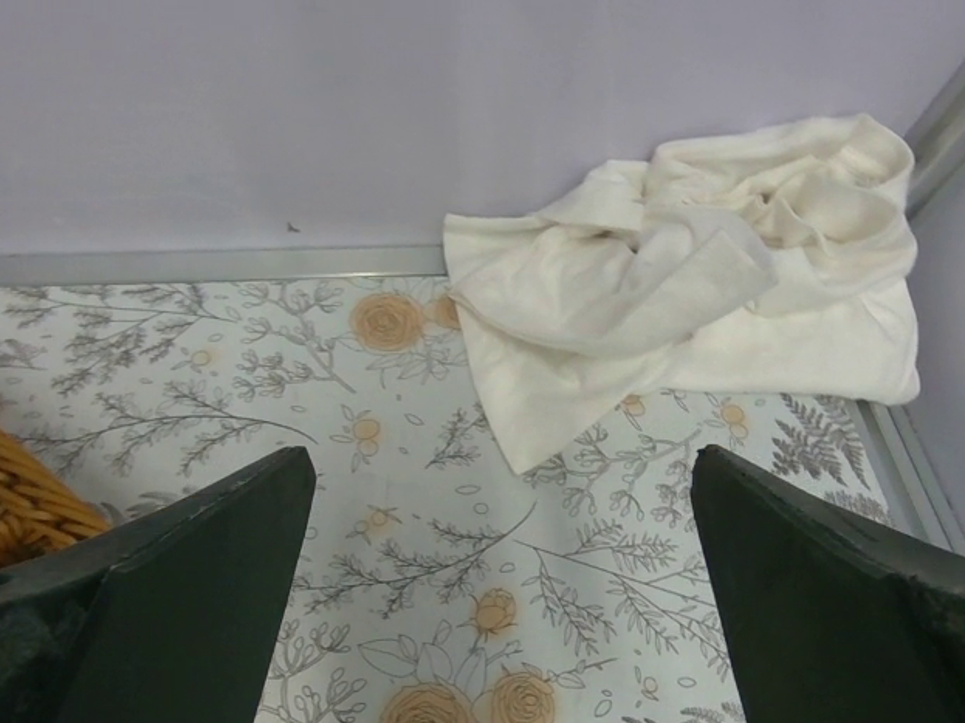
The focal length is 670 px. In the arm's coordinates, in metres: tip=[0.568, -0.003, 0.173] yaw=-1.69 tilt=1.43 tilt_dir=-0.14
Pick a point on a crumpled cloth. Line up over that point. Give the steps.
Crumpled cloth: at (705, 294)
Spot straight below the gripper: (456, 623)
Offset right in the picture ~ 0.096 m
Offset up in the picture ~ 0.115 m
Picture right, in the arm's axes = (cos(yaw), sin(yaw)) = (cos(-1.69), sin(-1.69)) = (-0.119, -0.993)
Picture up, in the arm's axes = (-sin(yaw), cos(yaw)) = (0.993, -0.119)
Move = offset right * picture right + offset up * picture up = 0.096 * (-0.119, -0.993) + 0.115 * (0.993, -0.119) = (0.103, -0.109) m
New position = tip + move = (0.568, -0.003) + (0.103, -0.109) = (0.671, -0.112) m
Length of the move = sqrt(0.103**2 + (-0.109)**2) = 0.150 m
Lined up before moving (within 0.02 m)? 0.150 >= 0.02, so no
